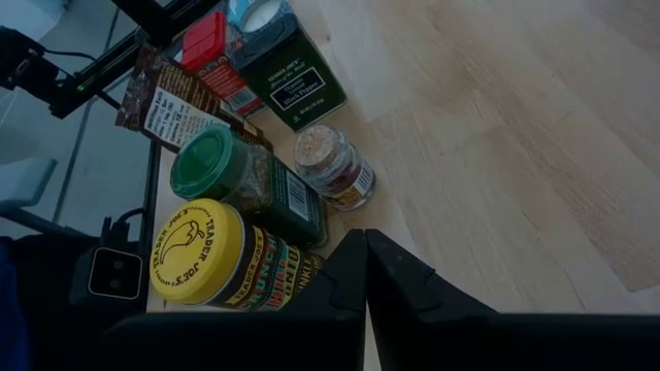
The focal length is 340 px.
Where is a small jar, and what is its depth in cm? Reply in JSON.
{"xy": [333, 168], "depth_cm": 21.8}
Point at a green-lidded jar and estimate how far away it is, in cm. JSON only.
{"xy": [228, 170], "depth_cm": 17.3}
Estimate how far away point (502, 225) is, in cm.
20.5
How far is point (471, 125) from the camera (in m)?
0.243
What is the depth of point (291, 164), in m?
0.306
